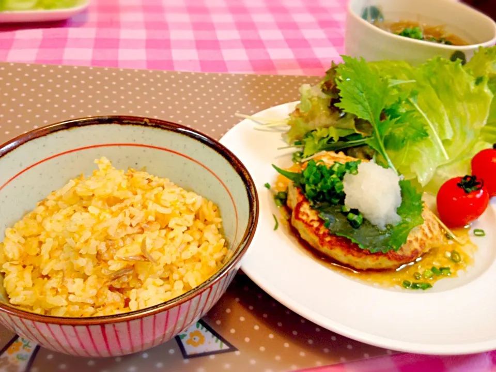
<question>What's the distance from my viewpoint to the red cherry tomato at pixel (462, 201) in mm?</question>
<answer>Approximately 305mm</answer>
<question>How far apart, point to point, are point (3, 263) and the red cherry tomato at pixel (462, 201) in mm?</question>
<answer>Approximately 215mm</answer>
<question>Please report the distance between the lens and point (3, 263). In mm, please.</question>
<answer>Approximately 228mm</answer>
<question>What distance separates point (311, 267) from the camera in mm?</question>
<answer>Approximately 263mm</answer>
